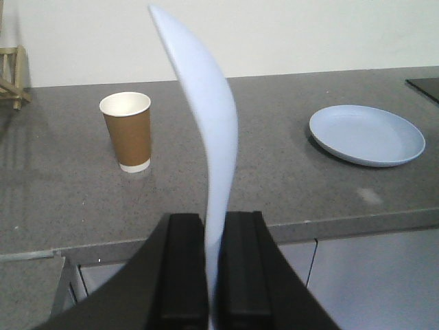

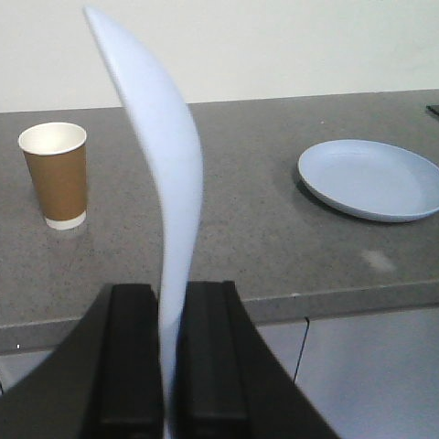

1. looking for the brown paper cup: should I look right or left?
Left
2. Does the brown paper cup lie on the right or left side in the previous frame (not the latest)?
Left
